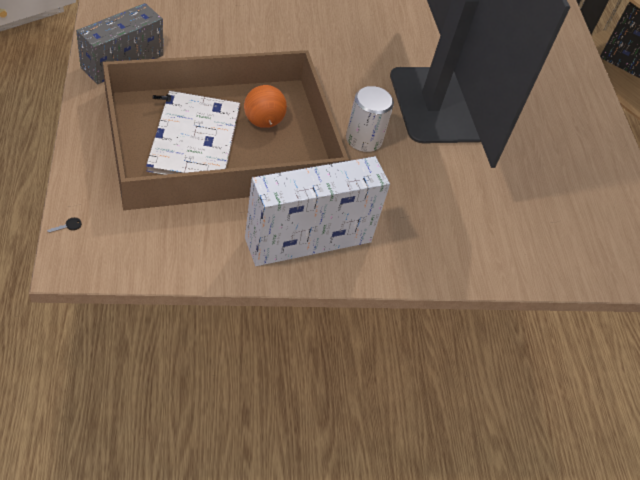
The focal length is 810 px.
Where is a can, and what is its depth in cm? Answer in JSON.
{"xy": [369, 118], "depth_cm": 149.4}
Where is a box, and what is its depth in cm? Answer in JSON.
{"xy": [120, 40], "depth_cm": 153.7}
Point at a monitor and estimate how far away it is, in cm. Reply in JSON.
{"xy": [484, 68], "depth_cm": 143.8}
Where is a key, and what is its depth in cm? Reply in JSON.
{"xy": [68, 225], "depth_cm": 135.8}
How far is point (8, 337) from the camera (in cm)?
207.3
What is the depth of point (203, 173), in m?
1.377
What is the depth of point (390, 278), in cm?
139.3
